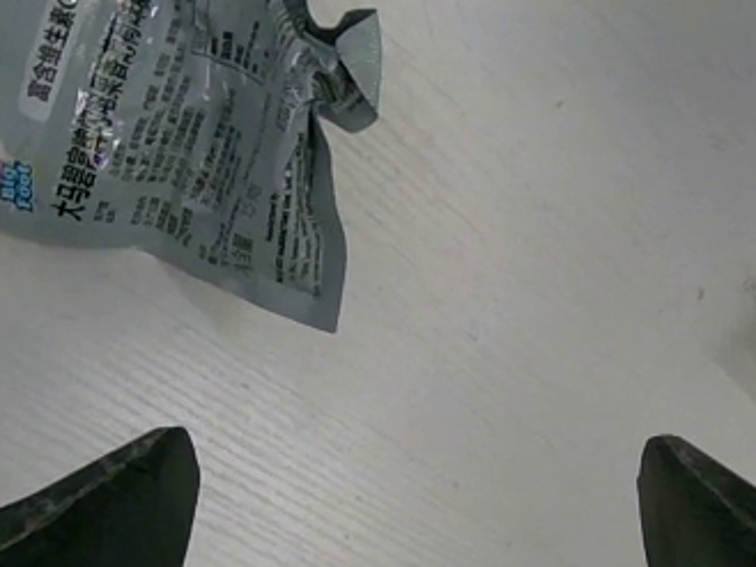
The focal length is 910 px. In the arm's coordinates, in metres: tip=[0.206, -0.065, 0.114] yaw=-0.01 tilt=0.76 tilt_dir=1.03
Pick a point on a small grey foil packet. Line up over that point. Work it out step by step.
Small grey foil packet: pixel (148, 79)
Where the gripper would land: (261, 328)
Gap right in the picture ≈ -0.026 m
Gap up in the picture ≈ 0.063 m
Picture right, in the arm's axes = (cos(yaw), sin(yaw)) = (cos(-0.01), sin(-0.01)) = (1.000, -0.010)
Picture up, in the arm's axes = (-sin(yaw), cos(yaw)) = (0.010, 1.000)
Move = gap right * picture right + gap up * picture up = -0.026 * (1.000, -0.010) + 0.063 * (0.010, 1.000) = (-0.025, 0.063) m
Target = tip + move = (0.206, -0.065) + (-0.025, 0.063) = (0.181, -0.002) m
Length of the move = sqrt((-0.025)^2 + 0.063^2) = 0.068 m
Already lined up (within 0.02 m)? 0.068 >= 0.02, so no
